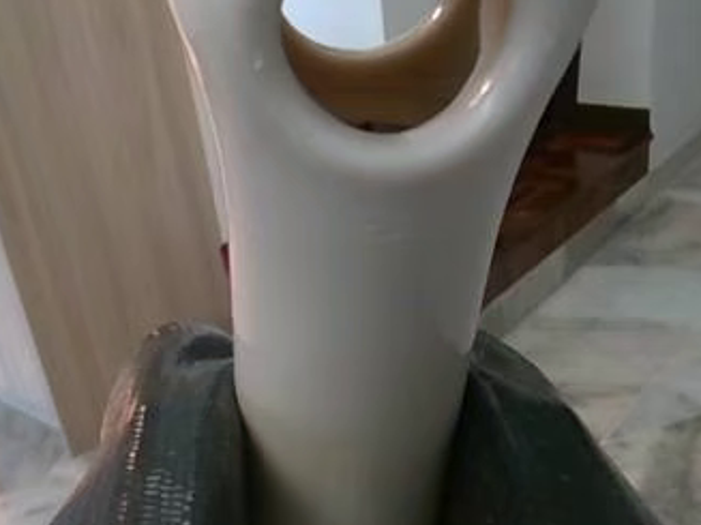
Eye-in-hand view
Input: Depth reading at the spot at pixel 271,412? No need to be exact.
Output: 3 inches
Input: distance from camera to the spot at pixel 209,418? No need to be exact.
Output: 3 inches
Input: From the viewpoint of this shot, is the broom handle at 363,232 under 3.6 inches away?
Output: yep
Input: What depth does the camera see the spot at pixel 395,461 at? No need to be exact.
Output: 3 inches
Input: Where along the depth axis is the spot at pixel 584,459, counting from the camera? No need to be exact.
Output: 3 inches
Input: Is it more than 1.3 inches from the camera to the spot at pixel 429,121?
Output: yep
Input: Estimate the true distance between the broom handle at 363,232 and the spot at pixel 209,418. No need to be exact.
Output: 1 inch
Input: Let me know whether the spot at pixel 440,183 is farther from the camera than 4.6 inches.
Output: nope
